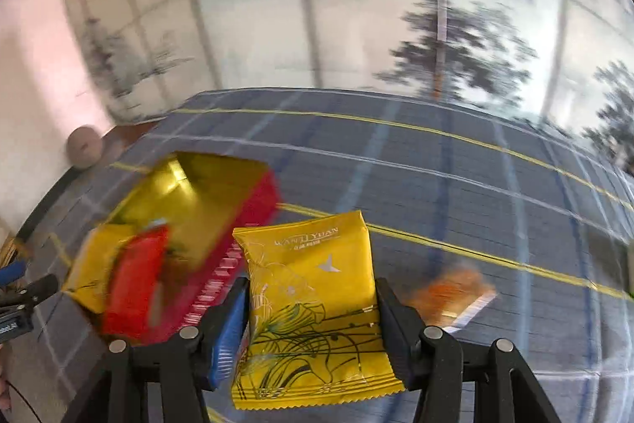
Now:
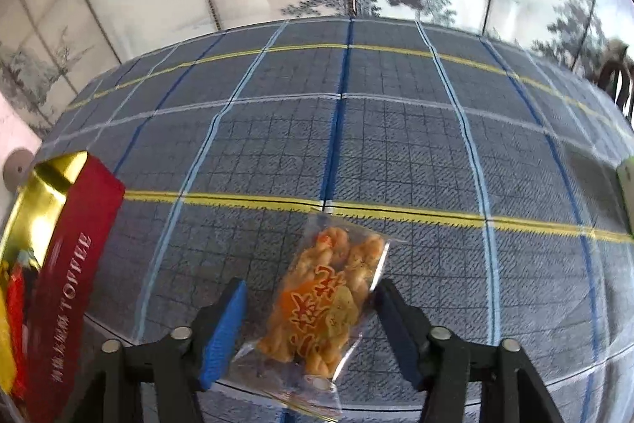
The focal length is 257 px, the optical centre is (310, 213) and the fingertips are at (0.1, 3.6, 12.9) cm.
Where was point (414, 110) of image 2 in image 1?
[488, 192]
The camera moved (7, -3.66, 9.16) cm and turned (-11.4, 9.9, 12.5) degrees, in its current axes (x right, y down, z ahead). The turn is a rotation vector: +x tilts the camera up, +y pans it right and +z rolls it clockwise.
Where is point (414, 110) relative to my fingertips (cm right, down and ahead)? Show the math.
Match in image 1: (488, 192)
Lens distortion: too large to triangulate
Estimated depth ≈ 18.4 cm
Right of the camera ≈ 8.4 cm
Down from the camera ≈ -8.4 cm
From the fingertips = (right, down, depth) - fingertips = (8.4, -8.4, 18.4) - (0.1, 3.6, 12.9) = (8.3, -12.0, 5.5) cm
Between the fingers? no
